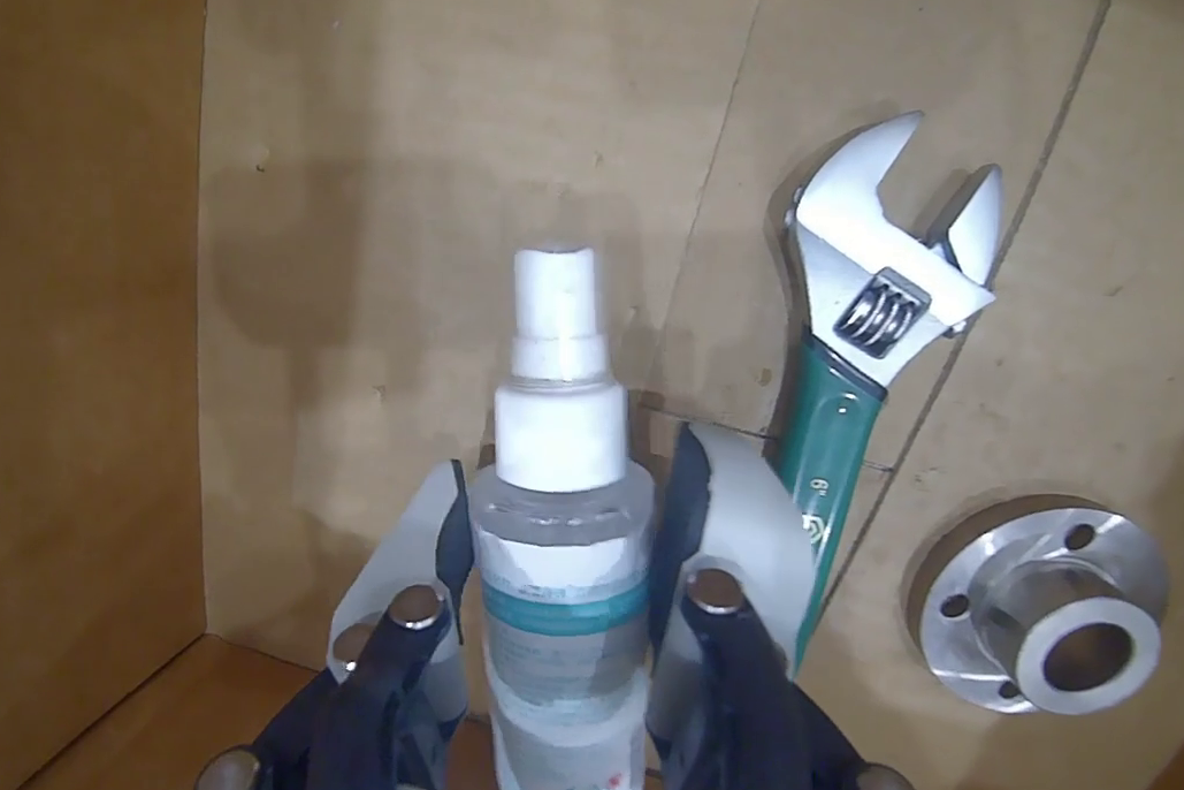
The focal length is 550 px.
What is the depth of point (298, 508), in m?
0.154
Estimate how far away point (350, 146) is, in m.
0.117
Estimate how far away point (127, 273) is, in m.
0.114
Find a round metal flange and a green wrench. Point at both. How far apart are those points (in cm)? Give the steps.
Round metal flange: pixel (1043, 601), depth ≈ 11.0 cm
Green wrench: pixel (879, 289), depth ≈ 10.3 cm
Difference in the image plane ≈ 7.4 cm
Depth difference = 11.0 − 10.3 = 0.7 cm
Straight-line distance = √(difference in the image plane² + depth difference²) = √(7.4² + 0.7²) = 7.4 cm
